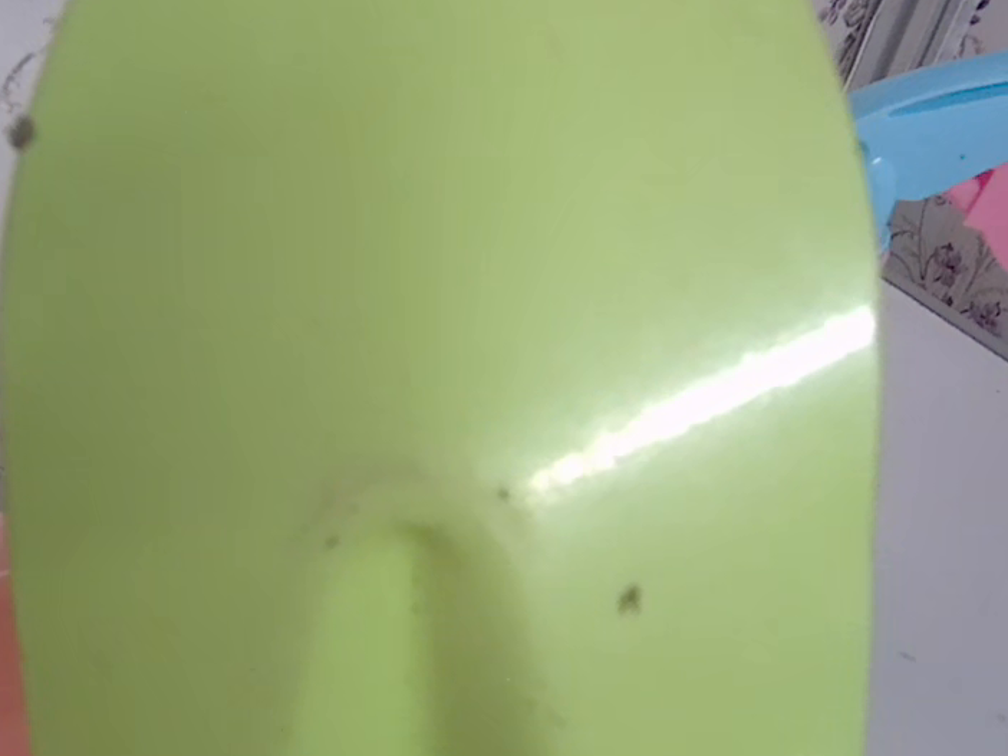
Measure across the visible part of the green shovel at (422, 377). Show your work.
Real size ≈ 6.7 cm
Opposite edges: (2, 388), (875, 366)
Size in pixels = √((875 − 2)² + (388 − 366)²) = 873 px
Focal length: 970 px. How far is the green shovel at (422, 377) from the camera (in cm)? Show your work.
Depth = focal length × real size ÷ size in pixels = 970 × 6.7 ÷ 873 = 7.4 cm
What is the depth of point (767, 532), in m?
0.07
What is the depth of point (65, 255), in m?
0.07
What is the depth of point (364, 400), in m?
0.07
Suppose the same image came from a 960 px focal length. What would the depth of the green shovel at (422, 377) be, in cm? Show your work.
Depth = focal length × real size ÷ size in pixels = 960 × 6.7 ÷ 873 = 7.4 cm
